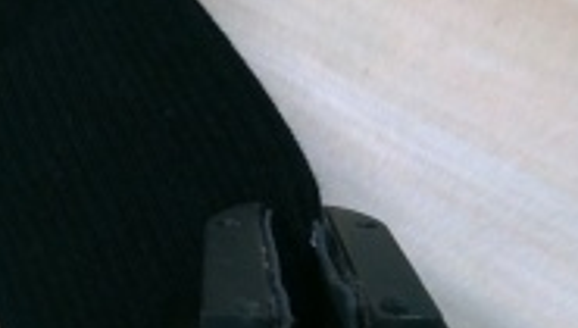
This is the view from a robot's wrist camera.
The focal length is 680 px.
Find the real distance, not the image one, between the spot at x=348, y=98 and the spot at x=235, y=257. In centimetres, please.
7.5 centimetres
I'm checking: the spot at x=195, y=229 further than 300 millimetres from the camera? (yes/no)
no
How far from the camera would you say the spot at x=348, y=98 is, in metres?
0.158 metres
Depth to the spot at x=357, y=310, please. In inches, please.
3.1 inches
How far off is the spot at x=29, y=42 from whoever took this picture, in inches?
6.9 inches
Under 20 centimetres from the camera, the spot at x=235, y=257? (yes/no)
yes
